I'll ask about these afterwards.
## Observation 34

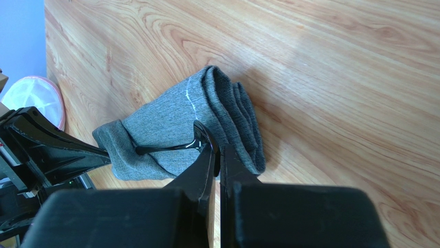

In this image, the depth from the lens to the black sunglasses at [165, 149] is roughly 26 cm.
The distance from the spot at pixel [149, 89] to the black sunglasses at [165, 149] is 8 cm.
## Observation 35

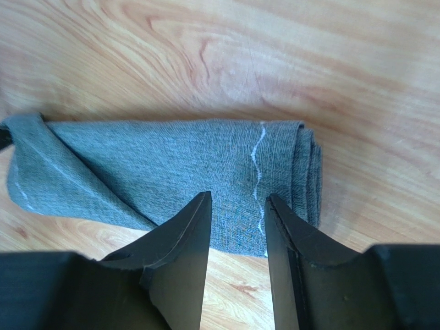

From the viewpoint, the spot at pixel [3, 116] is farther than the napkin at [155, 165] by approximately 8 cm.
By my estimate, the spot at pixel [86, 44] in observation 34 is 38 cm from the camera.
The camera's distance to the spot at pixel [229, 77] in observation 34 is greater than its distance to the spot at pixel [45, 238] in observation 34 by 16 cm.
